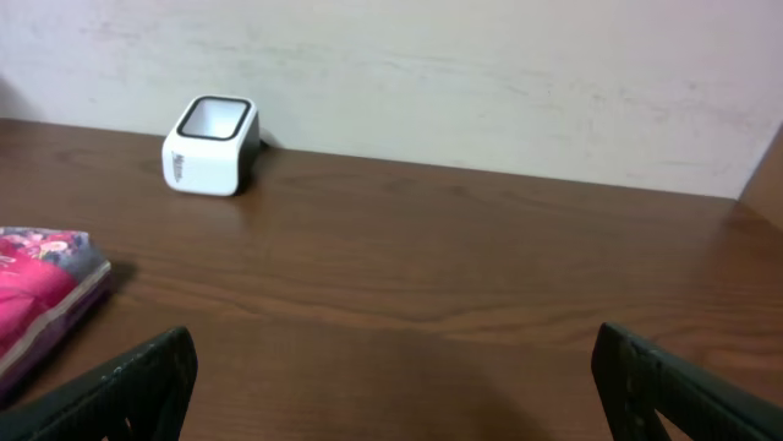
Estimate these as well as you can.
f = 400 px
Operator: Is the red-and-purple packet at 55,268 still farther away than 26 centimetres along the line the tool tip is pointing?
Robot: nope
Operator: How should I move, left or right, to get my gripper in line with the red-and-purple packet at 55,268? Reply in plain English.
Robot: Should be left.
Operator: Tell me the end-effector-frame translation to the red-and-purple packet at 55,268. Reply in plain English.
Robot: It's 22.6 centimetres left, 7.0 centimetres down and 15.5 centimetres forward in the gripper's frame.
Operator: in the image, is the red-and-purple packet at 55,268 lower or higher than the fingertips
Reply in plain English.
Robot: In the image, the red-and-purple packet at 55,268 appears higher than the fingertips.
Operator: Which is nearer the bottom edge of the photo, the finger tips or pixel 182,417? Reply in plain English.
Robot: Pixel 182,417 is nearer the bottom of the photo than the finger tips.
